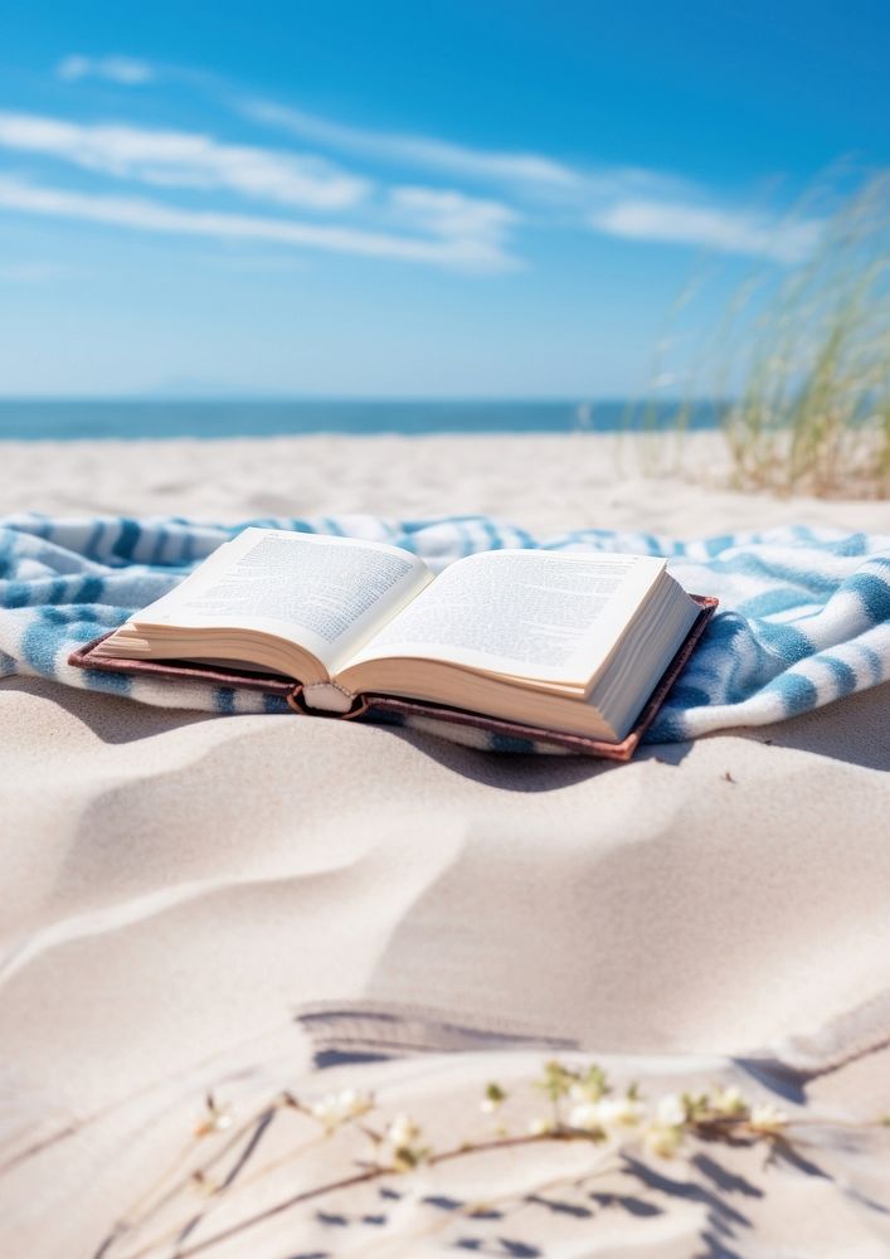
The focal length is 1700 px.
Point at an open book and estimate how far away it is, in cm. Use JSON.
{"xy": [428, 630], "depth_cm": 77.0}
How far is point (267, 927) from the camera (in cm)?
66.2
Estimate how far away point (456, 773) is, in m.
0.755
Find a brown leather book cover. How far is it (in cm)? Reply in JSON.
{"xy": [405, 705], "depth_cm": 76.6}
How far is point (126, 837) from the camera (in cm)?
70.8
